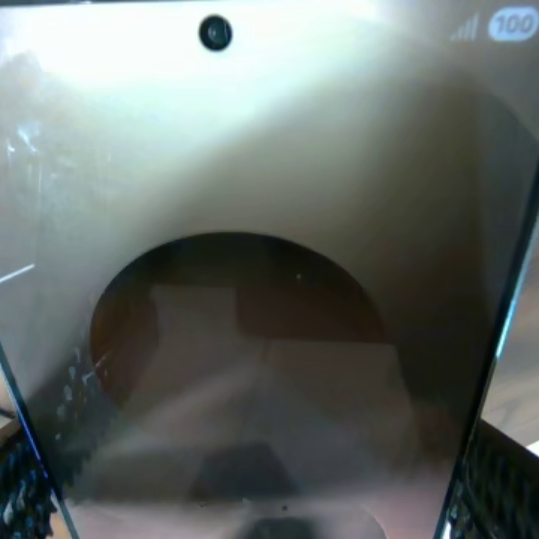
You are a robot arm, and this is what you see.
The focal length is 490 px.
### The phone: does the gripper go up or down in its camera picture to point straight at it?
Up.

### Tell me the distance from the camera to the phone.
0.071 metres.

